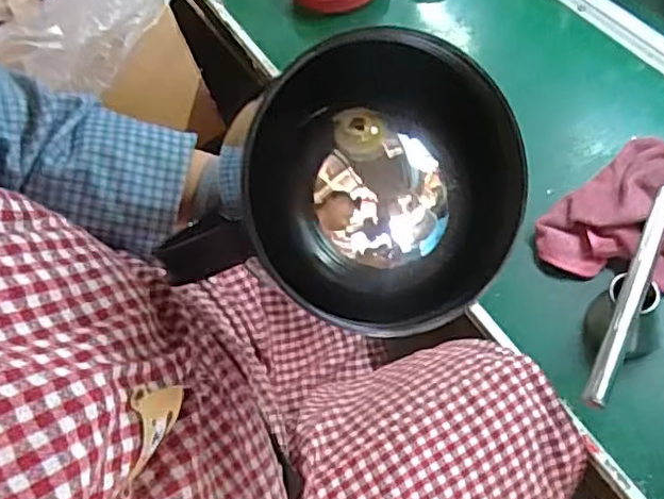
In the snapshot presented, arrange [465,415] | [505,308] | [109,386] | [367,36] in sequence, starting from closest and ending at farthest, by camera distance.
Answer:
[109,386], [367,36], [465,415], [505,308]

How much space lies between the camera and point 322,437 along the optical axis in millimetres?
489

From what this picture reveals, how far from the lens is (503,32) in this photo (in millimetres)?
834

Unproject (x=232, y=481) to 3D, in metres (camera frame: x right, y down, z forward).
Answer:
(-0.048, 0.115, 0.343)

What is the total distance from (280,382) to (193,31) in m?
0.481

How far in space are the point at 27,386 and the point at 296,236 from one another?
122 millimetres

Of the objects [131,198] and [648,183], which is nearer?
[131,198]

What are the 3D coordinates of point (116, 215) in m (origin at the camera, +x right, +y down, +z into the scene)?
(-0.133, -0.021, 0.441)

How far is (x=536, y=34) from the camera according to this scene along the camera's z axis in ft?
2.672

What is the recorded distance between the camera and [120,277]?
33.7 centimetres

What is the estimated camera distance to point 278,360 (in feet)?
2.109

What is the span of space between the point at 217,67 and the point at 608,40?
0.493 metres

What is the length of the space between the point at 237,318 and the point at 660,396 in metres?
0.355

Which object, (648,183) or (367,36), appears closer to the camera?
(367,36)

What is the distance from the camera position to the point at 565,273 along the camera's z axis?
598mm

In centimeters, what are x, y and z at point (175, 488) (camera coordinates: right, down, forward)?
(-6.6, 10.3, 29.8)

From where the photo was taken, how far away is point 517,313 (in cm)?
59.4

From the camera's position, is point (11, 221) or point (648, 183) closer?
point (11, 221)

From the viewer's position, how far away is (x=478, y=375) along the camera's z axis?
20.11 inches

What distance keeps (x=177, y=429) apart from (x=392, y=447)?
201mm

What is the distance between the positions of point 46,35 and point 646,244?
0.637 meters

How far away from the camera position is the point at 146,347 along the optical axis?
31.3 cm

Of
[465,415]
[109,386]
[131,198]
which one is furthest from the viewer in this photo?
[465,415]
